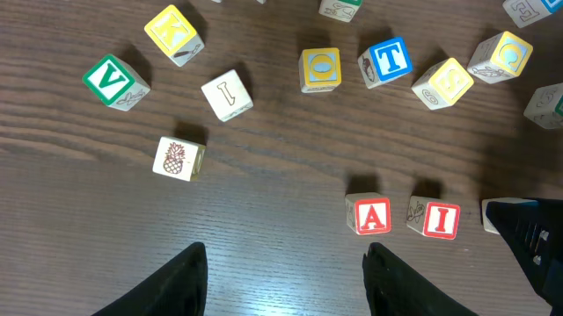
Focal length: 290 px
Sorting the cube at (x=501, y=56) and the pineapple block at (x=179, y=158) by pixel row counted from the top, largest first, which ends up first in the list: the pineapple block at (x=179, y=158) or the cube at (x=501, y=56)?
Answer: the pineapple block
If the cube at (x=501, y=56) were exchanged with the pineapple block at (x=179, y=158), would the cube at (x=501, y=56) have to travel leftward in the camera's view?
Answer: yes
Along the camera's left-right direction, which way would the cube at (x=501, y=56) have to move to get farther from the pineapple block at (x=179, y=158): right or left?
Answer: right
